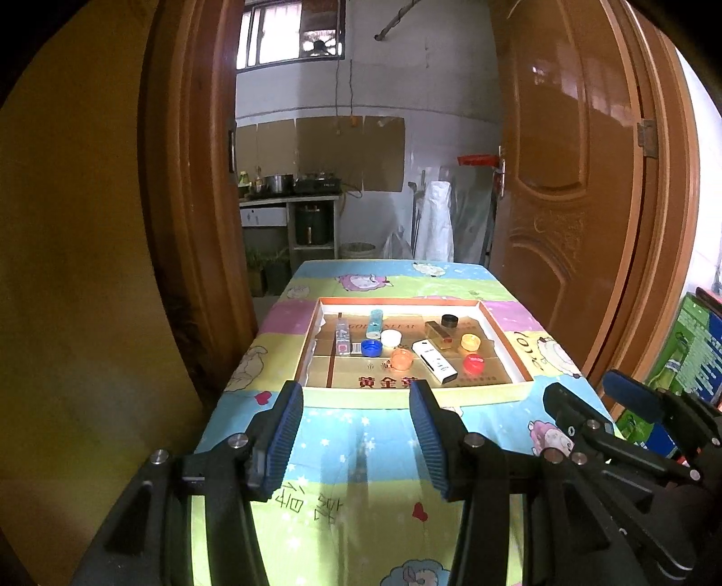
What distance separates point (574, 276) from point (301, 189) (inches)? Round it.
about 64 inches
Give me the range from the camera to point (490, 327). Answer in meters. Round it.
about 0.43 meters
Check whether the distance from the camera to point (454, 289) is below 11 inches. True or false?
false
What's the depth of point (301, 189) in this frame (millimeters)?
about 1745 millimeters
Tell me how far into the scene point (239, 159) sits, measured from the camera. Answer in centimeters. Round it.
about 205 centimeters
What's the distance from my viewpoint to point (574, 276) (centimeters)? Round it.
about 64 centimeters
